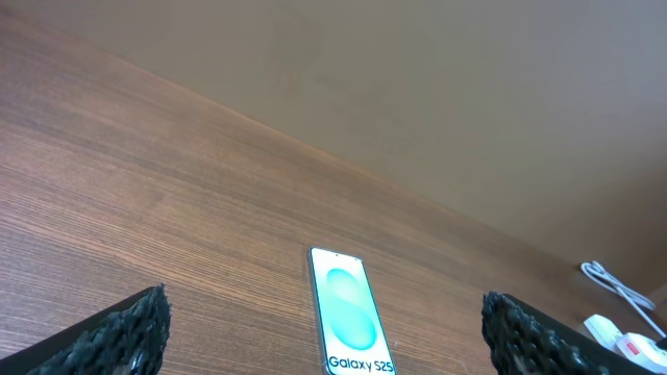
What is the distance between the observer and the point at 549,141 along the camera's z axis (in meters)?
0.634

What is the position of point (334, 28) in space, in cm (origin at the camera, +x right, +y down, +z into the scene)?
(-0.1, -24.8, 52.2)

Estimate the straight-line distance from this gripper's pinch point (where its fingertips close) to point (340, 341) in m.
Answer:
0.227

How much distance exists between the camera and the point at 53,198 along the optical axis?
28.0cm

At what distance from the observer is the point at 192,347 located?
23.9 cm

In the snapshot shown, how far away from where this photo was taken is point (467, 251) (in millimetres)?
585

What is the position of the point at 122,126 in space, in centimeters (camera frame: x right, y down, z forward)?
(-25.6, -7.5, 40.4)

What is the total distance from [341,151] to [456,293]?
0.314 metres

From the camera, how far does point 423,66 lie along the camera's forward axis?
55.5cm

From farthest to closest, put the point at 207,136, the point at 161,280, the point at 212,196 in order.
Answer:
the point at 207,136 > the point at 212,196 > the point at 161,280

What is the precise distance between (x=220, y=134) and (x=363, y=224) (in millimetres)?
248

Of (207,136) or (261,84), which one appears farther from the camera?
(261,84)

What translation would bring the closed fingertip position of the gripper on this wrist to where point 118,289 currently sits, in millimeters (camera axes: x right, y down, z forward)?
(-158, 40, 151)

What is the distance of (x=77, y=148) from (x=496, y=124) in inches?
24.60

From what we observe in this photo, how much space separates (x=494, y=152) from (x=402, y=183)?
182 mm

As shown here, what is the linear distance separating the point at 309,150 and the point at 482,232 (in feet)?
1.286

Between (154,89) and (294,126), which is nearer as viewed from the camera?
(154,89)

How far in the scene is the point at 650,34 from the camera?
540 millimetres

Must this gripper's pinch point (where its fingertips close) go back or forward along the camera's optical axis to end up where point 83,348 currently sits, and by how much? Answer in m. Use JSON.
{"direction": "back", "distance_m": 0.032}

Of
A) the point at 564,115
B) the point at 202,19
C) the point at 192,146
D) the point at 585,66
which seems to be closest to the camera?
the point at 192,146

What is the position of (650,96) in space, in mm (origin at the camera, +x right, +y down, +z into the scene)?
(560, -164, 593)

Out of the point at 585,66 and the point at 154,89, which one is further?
the point at 585,66

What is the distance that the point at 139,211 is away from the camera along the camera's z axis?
313mm

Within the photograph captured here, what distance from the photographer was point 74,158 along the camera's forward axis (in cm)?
32.8

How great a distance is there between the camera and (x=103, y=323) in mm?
70

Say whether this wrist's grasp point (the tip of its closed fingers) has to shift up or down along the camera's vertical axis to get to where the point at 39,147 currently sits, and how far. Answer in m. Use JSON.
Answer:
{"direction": "up", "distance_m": 0.073}

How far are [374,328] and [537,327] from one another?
10.79 inches
